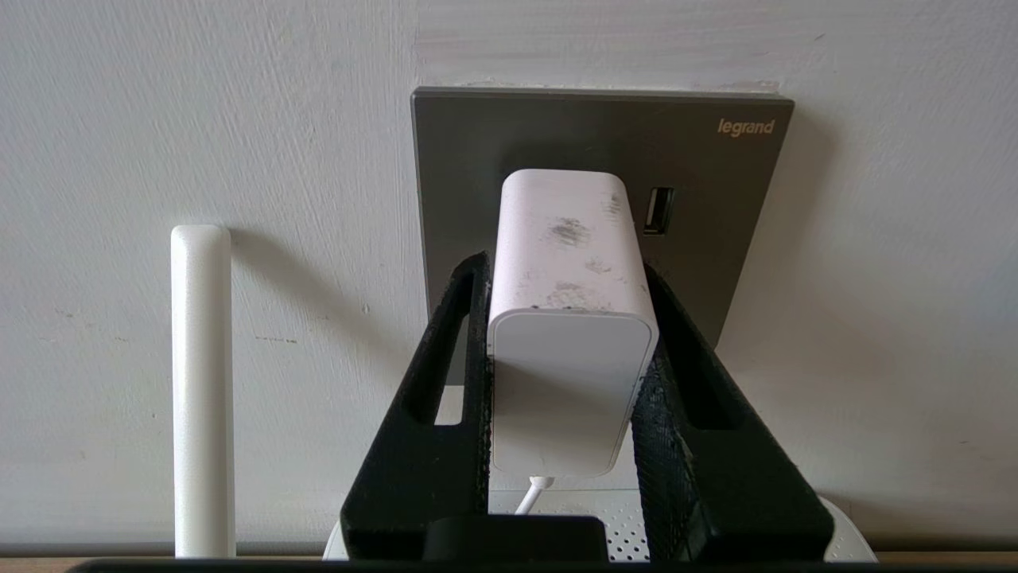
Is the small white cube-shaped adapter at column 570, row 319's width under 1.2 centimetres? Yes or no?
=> No.
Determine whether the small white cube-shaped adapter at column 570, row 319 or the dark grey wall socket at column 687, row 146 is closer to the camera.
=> The small white cube-shaped adapter.
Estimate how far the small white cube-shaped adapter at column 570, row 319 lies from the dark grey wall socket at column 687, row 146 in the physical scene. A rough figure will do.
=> 6 centimetres.
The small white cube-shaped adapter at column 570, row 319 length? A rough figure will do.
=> 7 centimetres.
